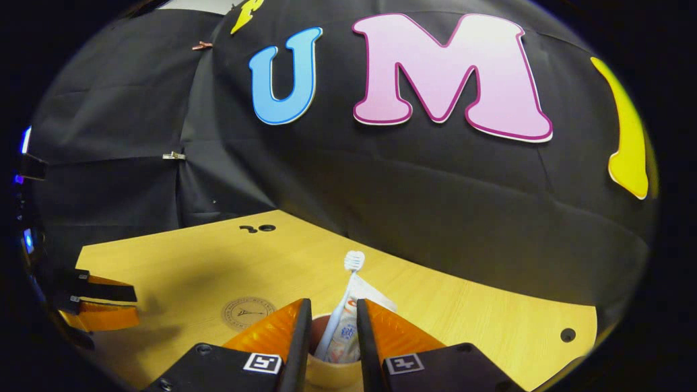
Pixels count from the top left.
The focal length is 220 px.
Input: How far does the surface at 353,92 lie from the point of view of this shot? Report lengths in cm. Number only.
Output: 39.7
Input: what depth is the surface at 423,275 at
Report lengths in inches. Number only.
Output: 16.1
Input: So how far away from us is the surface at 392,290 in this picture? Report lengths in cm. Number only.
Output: 35.9
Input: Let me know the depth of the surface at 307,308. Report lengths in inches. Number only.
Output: 4.7
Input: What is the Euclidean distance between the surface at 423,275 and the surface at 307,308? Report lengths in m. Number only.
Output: 0.362
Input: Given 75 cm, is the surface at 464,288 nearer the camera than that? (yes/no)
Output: yes
